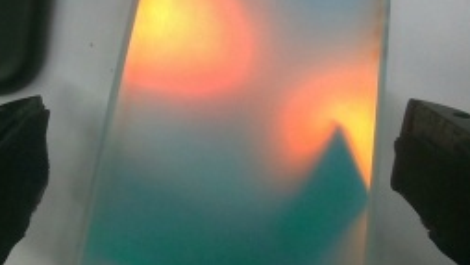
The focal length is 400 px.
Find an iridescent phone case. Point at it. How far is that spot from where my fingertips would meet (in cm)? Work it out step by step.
Where the fingertips would meet: at (210, 126), depth: about 11.2 cm
Iridescent phone case: at (250, 104), depth: about 12.0 cm
Ahead = object depth - fingertip depth = 12.0 - 11.2 = 0.8 cm
Right of the fingertips: about 1.3 cm
Down from the fingertips: about -0.6 cm
Straight-line distance = sqrt(ahead^2 + right^2 + down^2) = sqrt(0.8^2 + 1.3^2 + (-0.6)^2) = 1.6 cm
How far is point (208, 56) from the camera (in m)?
0.122
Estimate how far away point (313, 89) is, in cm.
12.1
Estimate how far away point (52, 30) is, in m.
0.123
